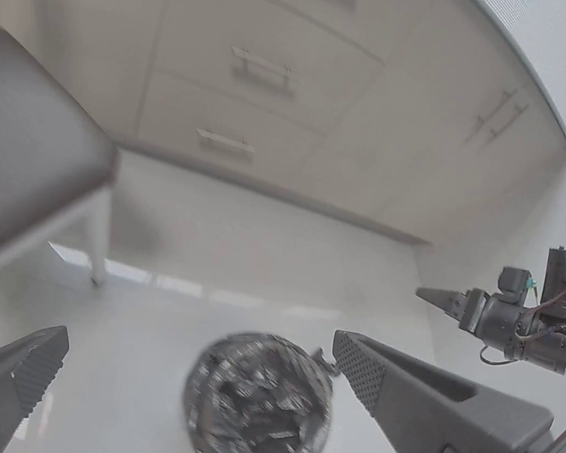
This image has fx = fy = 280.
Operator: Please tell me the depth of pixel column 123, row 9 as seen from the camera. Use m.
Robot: It's roughly 0.373 m from the lens.
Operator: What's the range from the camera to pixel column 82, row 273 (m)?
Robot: The camera is 0.530 m from pixel column 82, row 273.
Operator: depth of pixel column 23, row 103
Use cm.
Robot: 18.8 cm from the camera.
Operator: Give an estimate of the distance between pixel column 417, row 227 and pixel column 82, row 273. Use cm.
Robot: My estimate is 113.8 cm.
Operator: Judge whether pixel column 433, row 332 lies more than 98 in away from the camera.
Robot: no
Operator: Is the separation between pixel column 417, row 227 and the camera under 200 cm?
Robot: yes
